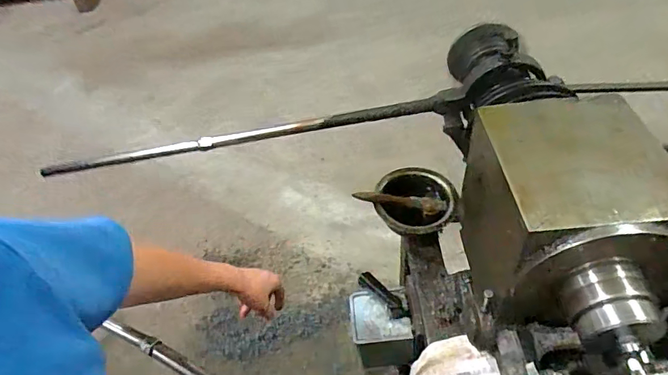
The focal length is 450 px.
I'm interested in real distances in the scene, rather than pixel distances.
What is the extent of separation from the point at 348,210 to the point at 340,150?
24.8 cm

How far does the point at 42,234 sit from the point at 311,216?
1.457 metres

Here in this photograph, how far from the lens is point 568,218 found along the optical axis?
1.261 feet

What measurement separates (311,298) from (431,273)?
2.800 ft

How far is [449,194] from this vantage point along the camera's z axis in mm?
741

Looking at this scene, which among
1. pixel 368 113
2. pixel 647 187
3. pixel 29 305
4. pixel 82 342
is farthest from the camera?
pixel 368 113

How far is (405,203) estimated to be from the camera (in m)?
0.738

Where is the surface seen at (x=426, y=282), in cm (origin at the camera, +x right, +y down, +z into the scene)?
(14.5, 14.8, 70.1)

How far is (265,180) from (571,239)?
1.548m

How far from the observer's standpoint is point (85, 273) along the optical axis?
332mm

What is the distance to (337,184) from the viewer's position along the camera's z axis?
1.809 m

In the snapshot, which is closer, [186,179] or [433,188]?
[433,188]

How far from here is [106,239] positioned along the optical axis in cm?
36.6

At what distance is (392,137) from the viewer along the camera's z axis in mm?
1762

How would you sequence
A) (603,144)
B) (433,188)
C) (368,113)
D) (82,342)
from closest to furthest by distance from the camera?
1. (82,342)
2. (603,144)
3. (368,113)
4. (433,188)

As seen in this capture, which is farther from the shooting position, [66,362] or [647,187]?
[647,187]

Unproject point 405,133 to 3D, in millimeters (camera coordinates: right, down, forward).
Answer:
(276, -210, 1739)

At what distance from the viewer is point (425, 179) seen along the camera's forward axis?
2.506 ft

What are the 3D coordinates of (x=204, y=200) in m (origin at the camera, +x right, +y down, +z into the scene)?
(-0.528, 0.052, 1.837)

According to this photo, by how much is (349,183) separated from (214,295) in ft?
2.258

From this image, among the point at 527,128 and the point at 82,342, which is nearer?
the point at 82,342

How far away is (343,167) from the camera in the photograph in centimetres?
181.3

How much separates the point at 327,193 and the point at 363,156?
207 mm
